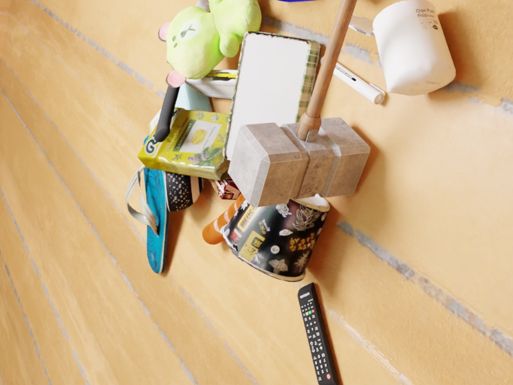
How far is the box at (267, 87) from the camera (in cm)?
95.9
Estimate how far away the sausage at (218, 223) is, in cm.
106.6
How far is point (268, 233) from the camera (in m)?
0.84
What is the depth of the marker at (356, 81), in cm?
87.0
